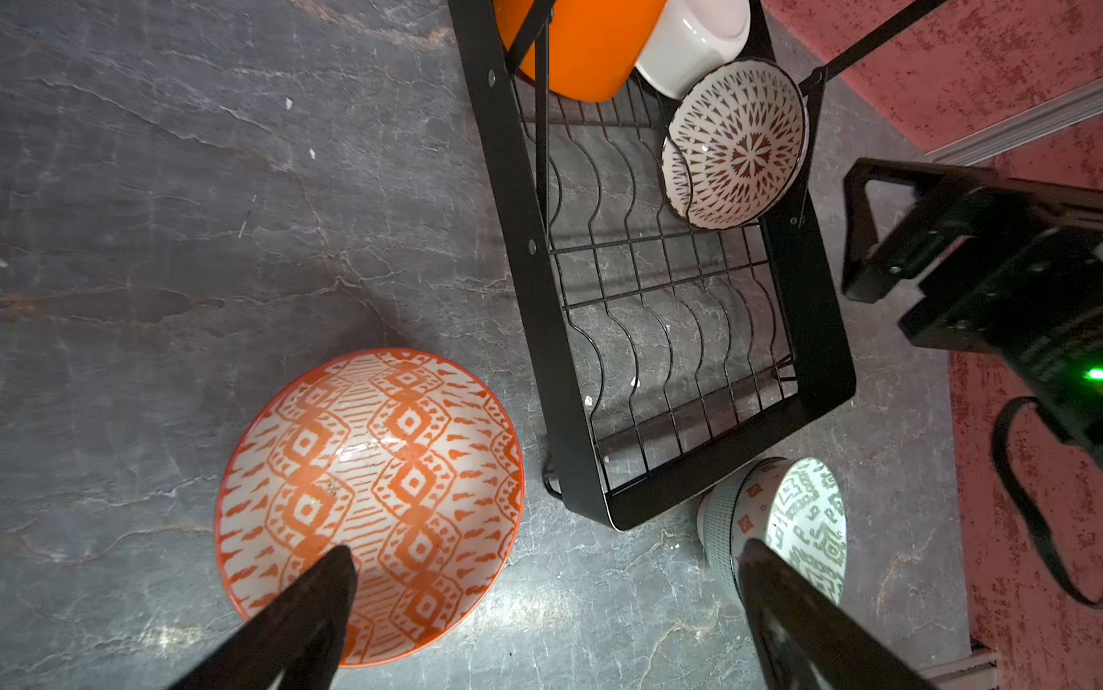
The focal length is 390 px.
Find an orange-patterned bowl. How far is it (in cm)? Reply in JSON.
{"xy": [377, 461], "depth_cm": 20.2}
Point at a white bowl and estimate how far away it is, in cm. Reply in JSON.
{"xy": [702, 30], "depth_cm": 29.1}
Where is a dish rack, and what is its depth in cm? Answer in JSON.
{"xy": [687, 336], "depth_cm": 34.9}
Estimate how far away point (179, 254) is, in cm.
19.5
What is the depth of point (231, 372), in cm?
19.9
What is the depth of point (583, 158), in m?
0.320
